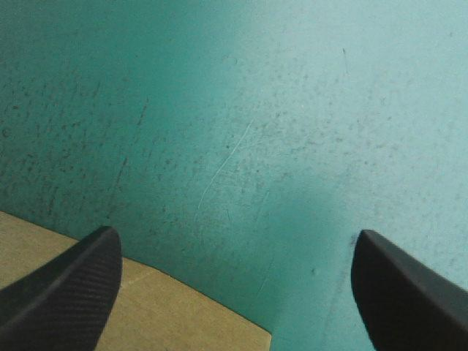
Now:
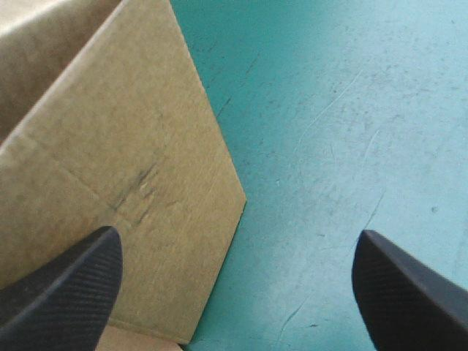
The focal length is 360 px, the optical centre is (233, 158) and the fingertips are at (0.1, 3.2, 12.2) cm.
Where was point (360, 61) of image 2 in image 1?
[251, 107]
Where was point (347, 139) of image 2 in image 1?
[241, 202]
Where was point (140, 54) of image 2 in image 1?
out of view
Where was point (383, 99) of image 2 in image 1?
[273, 154]
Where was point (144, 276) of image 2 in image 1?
out of view
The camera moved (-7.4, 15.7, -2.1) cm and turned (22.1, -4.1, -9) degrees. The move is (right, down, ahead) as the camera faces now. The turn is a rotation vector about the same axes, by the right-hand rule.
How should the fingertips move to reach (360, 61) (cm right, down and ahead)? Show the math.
Match in image 1: (251, 107)
Lens distortion: small
Without the rotation = (251, 107) rotated by (-22.1, 4.1, 9) degrees = (275, 253)
Disparity in y = 253 - 61 = 192 px
Pixels from centre = 253 - 158 = 95 px
Depth = (focal length * move down - pixels from centre * move ahead) / disparity = (360 * 15.7 - 95 * (-2.1)) / 192 = (5652 - (-199.5)) / 192 = 5851.5 / 192 = 30.5 cm
Right of the camera = (x - centre x) * depth / focal length = (360 - 233) * 30.5 / 360 = 10.8 cm
Down from the camera = (y - centre y) * depth / focal length = (61 - 158) * 30.5 / 360 = -8.2 cm
Offset = (right, down, depth) - fingertips = (10.8, -8.2, 30.5) - (0.1, 3.2, 12.2) = (10.7, -11.4, 18.3) cm
Between the fingers? no
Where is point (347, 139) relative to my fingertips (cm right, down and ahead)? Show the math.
Match in image 1: (241, 202)
Lens distortion: small
Without the rotation = (241, 202) rotated by (-22.1, 4.1, 9) degrees = (250, 361)
Disparity in y = 361 - 139 = 222 px
Pixels from centre = 361 - 158 = 203 px
Depth = (focal length * move down - pixels from centre * move ahead) / disparity = (360 * 15.7 - 203 * (-2.1)) / 222 = (5652 - (-426.3)) / 222 = 6078.3 / 222 = 27.4 cm
Right of the camera = (x - centre x) * depth / focal length = (347 - 233) * 27.4 / 360 = 8.7 cm
Down from the camera = (y - centre y) * depth / focal length = (139 - 158) * 27.4 / 360 = -1.4 cm
Offset = (right, down, depth) - fingertips = (8.7, -1.4, 27.4) - (0.1, 3.2, 12.2) = (8.6, -4.6, 15.2) cm
Between the fingers? no
